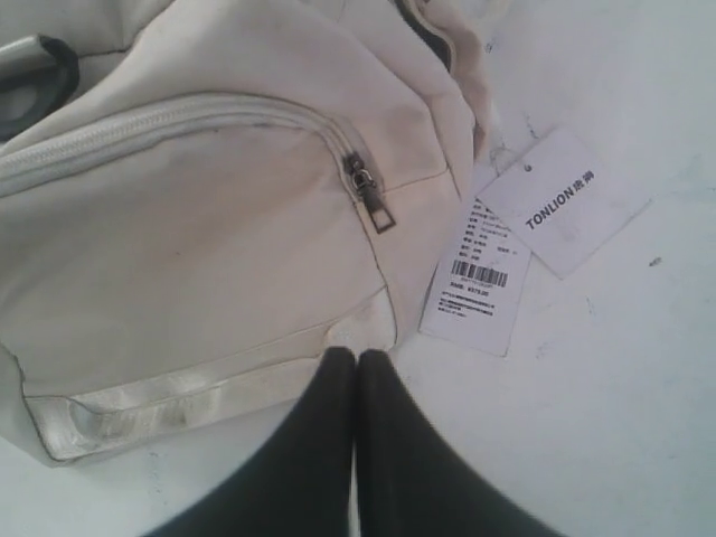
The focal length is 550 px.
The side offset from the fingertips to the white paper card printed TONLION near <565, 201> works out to 12 centimetres to the right.
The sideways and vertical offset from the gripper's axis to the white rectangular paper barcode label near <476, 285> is 7 centimetres to the right and 6 centimetres down.
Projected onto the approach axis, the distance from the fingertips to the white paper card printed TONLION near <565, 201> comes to 20 centimetres.
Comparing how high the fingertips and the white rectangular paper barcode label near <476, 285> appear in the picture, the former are lower.
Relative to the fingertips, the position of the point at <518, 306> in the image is higher.
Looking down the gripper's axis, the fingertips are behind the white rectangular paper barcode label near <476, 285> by 18 centimetres.
